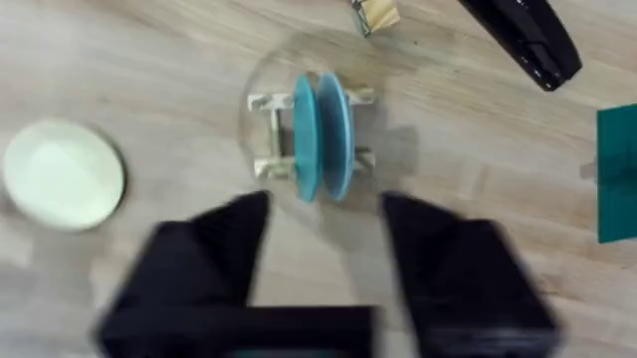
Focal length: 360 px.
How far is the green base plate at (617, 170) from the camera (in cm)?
42.7
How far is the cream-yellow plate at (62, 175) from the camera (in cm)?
39.0
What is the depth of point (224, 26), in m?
0.358
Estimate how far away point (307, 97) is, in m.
0.289
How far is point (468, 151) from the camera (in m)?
0.402
